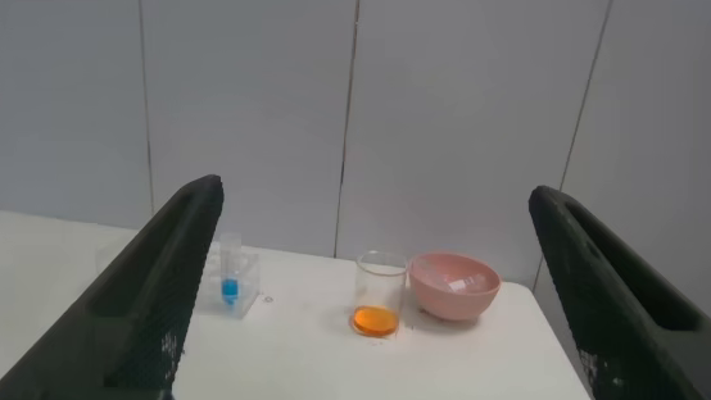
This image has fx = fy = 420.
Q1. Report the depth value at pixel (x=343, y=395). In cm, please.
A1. Approx. 49.6 centimeters

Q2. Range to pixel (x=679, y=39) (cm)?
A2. Approx. 67.2 centimeters

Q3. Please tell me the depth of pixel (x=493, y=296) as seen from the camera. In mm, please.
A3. Approx. 637 millimeters

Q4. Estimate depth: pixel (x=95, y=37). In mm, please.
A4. Approx. 776 millimeters

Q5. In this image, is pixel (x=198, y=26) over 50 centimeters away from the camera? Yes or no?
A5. Yes

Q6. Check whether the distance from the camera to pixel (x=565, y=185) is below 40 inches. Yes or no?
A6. Yes

